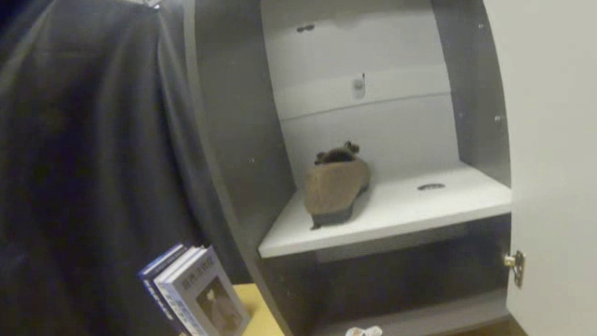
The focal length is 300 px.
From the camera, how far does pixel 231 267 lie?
107.7 cm

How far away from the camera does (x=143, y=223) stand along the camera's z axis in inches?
37.23

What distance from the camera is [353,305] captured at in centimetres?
47.5

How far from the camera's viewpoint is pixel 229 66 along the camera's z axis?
430 millimetres

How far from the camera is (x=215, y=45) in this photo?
1.274 ft

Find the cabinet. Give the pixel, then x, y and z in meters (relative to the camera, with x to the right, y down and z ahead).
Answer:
(231, 121), at (-0.094, -0.073, 0.410)

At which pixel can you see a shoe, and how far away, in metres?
[336,185], 0.374 metres

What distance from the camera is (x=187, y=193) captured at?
3.586 feet

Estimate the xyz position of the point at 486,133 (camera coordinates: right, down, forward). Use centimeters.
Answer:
(27.9, -7.2, 40.4)

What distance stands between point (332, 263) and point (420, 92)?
46.0 centimetres

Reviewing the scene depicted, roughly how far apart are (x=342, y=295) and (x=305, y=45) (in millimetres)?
575

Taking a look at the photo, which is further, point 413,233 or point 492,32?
point 413,233

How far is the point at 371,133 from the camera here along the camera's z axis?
0.607m

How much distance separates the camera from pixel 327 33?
0.590 meters

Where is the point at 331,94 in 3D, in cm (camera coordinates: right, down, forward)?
(5.7, -17.1, 60.9)

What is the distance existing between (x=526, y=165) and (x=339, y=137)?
0.391 metres

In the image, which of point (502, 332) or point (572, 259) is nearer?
point (572, 259)

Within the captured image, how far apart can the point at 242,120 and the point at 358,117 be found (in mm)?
258
